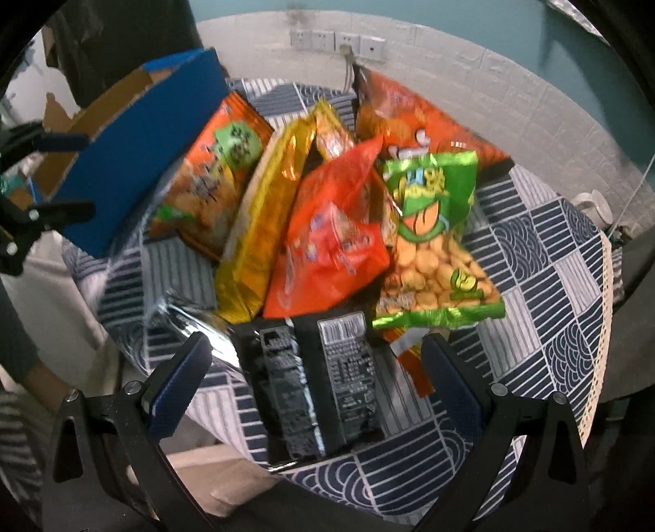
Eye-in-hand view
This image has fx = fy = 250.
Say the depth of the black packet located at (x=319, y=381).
The depth is 13.7 cm.
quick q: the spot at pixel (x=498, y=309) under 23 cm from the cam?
Yes.
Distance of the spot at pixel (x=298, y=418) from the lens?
Looks like 13.1 cm.
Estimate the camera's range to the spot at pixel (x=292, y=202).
22.0 cm from the camera.
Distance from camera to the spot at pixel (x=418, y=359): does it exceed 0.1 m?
Yes.
